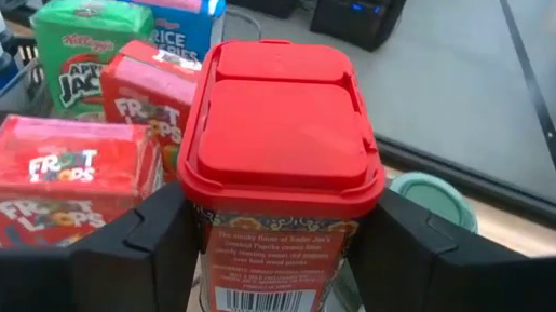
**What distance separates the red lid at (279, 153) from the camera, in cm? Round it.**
8cm, roughly.

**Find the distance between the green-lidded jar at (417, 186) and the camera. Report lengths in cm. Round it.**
19cm, roughly.

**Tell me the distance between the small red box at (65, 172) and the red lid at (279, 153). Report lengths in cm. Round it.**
My estimate is 12cm.

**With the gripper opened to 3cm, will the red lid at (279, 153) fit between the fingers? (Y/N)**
N

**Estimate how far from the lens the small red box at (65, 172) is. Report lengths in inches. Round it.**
I'd estimate 6in.

